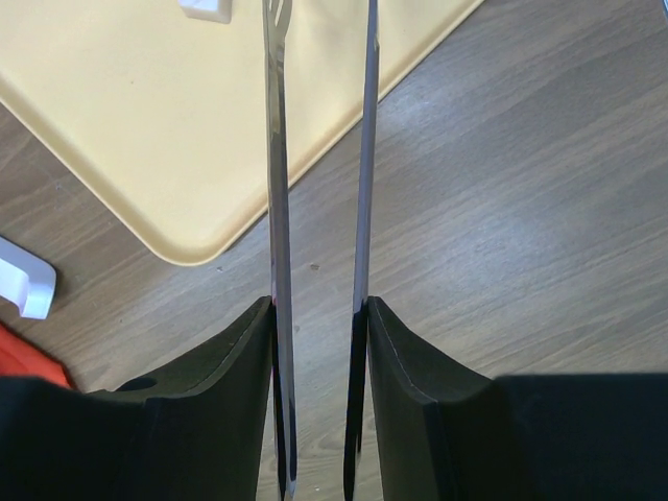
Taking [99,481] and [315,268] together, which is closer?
[99,481]

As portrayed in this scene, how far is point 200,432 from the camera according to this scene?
6.8 centimetres

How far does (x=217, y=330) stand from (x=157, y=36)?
197 mm

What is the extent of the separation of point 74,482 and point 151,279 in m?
0.27

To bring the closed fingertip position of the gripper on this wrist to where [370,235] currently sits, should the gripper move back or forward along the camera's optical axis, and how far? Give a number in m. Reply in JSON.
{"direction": "forward", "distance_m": 0.120}

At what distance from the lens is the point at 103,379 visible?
12.49 inches

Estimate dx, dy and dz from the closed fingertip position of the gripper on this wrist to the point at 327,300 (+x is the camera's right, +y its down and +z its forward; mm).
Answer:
(-1, 13, 134)

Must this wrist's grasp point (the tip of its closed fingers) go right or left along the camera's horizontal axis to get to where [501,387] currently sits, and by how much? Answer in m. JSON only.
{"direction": "right", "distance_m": 0.020}

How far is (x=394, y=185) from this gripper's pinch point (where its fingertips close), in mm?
134

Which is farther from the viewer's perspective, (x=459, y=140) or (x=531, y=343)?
(x=531, y=343)

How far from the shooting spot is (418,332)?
11.16 inches

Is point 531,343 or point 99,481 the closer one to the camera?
point 99,481

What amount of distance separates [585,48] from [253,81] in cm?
19.4

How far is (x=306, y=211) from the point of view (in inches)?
10.58

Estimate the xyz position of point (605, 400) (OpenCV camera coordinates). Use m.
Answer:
(0.021, 0.012, 0.032)

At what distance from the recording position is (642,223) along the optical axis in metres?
0.25

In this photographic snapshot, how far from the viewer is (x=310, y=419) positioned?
0.31 m

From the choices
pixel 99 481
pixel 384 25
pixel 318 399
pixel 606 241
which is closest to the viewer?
pixel 99 481

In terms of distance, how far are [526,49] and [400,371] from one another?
0.23 m

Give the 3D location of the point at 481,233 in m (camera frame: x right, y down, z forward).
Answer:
(0.093, -0.012, 0.262)

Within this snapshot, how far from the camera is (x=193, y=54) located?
0.25 m

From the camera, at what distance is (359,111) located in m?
0.25

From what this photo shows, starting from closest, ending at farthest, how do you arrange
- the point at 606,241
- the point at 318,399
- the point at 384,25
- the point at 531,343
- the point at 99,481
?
the point at 99,481 → the point at 384,25 → the point at 606,241 → the point at 531,343 → the point at 318,399

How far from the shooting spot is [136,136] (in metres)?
0.27

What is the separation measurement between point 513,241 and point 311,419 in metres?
0.19

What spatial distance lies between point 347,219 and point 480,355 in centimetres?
13.2

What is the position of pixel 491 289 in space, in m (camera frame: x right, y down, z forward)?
(0.102, 0.024, 0.271)
